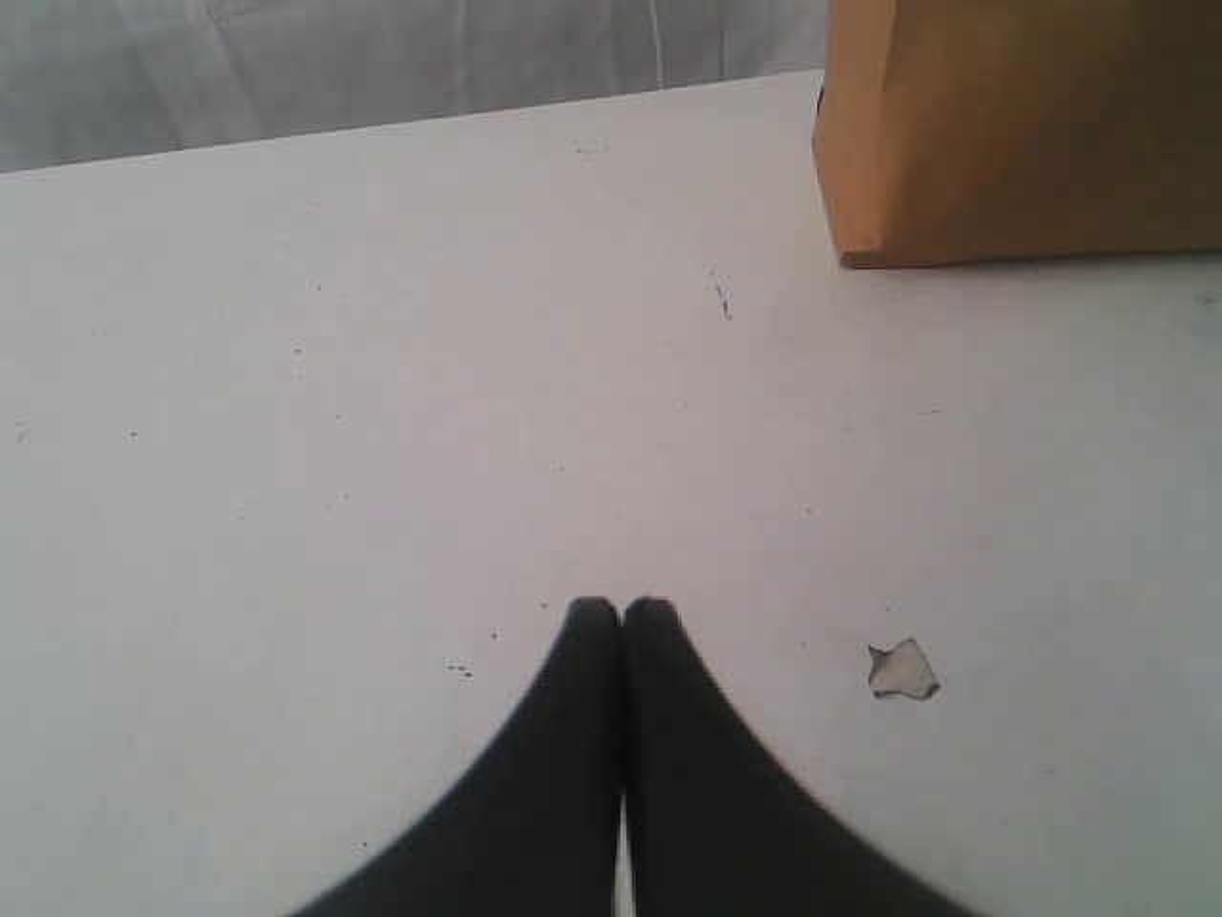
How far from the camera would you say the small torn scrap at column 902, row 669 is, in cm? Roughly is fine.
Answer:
30
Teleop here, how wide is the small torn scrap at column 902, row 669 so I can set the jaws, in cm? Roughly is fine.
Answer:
2
